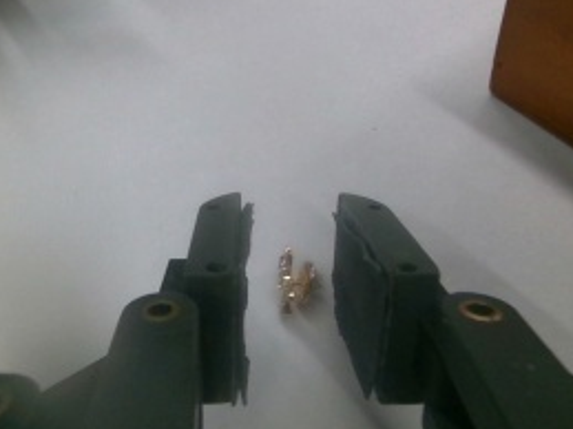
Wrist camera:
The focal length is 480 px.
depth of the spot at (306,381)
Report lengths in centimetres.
Its depth is about 11.6 cm.
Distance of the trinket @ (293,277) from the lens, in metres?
The depth is 0.131 m.
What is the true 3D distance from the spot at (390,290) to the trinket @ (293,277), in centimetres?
It's about 6.0 cm.
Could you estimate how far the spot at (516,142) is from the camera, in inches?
It's about 5.7 in away.
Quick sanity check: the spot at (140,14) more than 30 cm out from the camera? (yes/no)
no
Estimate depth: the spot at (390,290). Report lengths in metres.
Around 0.073 m.
